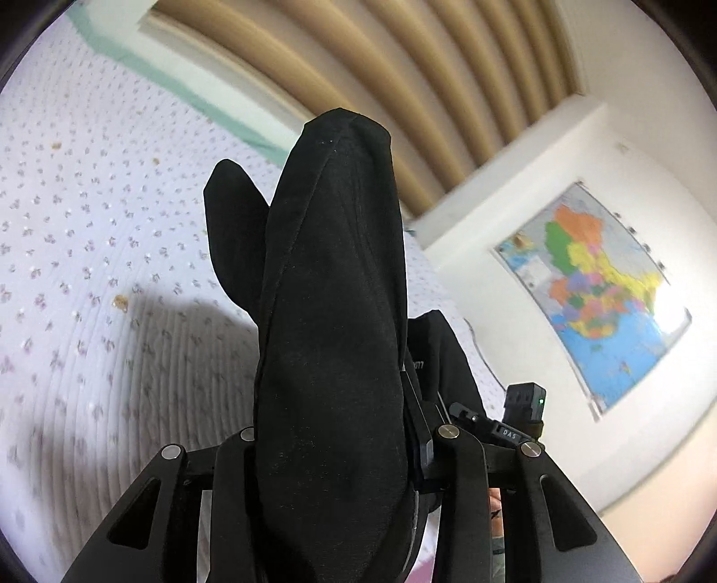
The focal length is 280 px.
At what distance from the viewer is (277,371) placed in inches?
2.95

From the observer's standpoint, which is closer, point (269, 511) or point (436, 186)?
point (269, 511)

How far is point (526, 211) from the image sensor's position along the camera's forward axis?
108.5 centimetres

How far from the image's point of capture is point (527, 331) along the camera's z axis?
99.2 centimetres

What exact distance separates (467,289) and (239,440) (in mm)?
1274

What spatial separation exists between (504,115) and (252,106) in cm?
106.4

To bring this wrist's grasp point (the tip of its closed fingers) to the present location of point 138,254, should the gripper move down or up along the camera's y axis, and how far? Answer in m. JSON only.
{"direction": "up", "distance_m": 0.099}

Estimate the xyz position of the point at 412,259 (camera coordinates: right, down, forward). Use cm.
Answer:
(23.1, -17.6, 105.4)

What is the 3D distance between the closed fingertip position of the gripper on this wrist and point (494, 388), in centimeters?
95.5

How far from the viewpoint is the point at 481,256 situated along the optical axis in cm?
120.9

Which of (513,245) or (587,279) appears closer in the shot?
(587,279)

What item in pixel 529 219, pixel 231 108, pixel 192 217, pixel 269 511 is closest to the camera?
pixel 269 511

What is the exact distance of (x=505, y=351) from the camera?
40.63 inches

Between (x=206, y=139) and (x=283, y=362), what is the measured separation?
2.402 ft

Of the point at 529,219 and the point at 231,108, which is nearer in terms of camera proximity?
the point at 231,108

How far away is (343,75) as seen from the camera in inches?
26.35

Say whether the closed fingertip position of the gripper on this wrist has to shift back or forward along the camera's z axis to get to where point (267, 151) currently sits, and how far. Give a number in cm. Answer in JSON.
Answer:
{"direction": "forward", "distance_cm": 65.0}

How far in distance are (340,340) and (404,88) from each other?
40.99 inches

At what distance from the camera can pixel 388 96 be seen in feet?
2.511

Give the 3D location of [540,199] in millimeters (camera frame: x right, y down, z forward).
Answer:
(906, -512, 1041)

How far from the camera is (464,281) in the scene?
1.229 m

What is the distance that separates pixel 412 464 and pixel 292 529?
4.0 centimetres

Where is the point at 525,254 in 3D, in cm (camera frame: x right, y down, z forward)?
(78.7, -23.3, 107.1)

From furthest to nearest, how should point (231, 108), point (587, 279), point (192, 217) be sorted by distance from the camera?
point (587, 279) → point (231, 108) → point (192, 217)

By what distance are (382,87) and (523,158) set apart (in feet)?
2.475

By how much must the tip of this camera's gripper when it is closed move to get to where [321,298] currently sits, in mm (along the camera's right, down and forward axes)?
(-10, -37, -46)

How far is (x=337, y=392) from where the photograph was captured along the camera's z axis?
0.074 meters
